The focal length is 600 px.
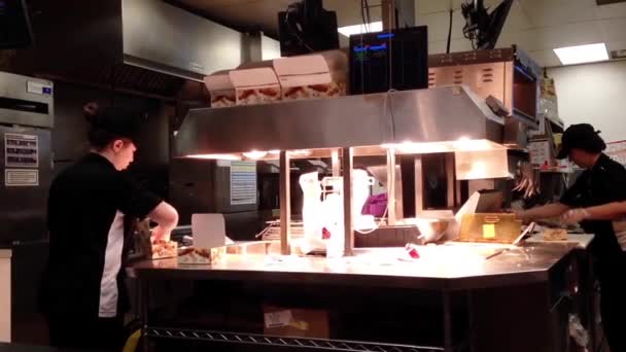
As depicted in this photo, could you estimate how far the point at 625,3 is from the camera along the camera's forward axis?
16.5 feet

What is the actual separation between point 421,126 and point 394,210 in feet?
2.33

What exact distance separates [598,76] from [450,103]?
630 cm

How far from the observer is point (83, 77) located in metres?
4.27

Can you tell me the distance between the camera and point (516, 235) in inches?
102

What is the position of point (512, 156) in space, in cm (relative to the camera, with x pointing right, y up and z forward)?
(135, 13, 406)

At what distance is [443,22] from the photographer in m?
5.50

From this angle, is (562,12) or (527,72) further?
(562,12)

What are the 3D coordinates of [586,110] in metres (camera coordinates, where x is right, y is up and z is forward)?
(3.40, 0.81, 7.43)

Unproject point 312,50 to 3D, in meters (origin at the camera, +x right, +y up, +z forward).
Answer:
(0.00, 0.51, 2.45)

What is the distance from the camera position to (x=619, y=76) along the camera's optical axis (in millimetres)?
7273

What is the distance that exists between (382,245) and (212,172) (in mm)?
2699

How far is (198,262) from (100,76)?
2.66 m

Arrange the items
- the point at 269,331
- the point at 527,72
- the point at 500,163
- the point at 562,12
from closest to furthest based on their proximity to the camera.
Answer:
the point at 269,331, the point at 500,163, the point at 527,72, the point at 562,12

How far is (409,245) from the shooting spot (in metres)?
2.19

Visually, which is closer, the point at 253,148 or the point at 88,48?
the point at 253,148

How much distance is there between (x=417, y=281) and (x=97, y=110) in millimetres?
1432

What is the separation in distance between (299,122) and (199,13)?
10.5 feet

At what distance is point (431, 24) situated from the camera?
18.3 feet

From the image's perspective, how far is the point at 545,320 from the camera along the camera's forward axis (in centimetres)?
212

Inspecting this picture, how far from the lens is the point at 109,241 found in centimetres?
221

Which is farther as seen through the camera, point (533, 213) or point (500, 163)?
point (533, 213)

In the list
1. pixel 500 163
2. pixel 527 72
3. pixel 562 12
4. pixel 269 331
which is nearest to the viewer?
pixel 269 331
